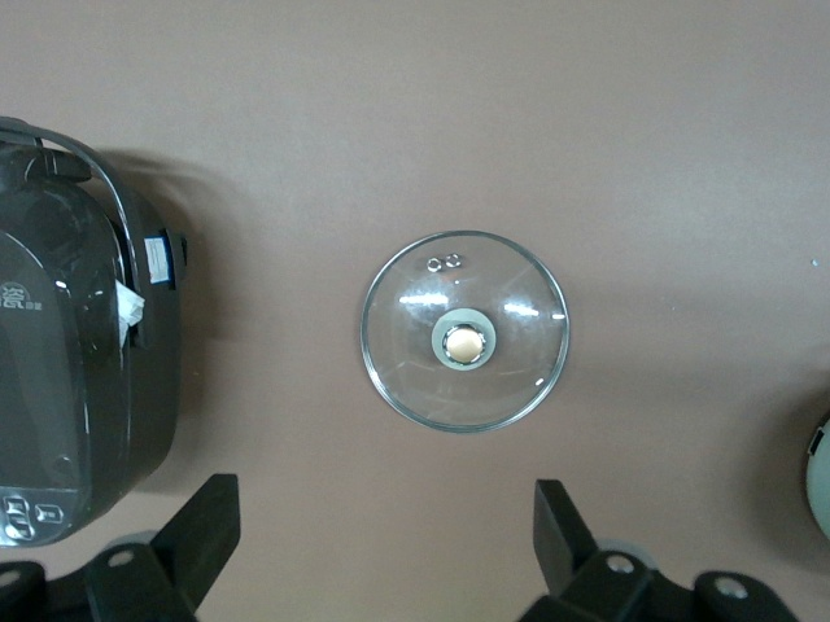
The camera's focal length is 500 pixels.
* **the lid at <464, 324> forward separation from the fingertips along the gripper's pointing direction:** 381 mm
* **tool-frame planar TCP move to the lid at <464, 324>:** right 59 mm, then up 20 mm
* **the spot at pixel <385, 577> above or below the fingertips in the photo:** below
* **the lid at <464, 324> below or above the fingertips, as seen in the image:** above
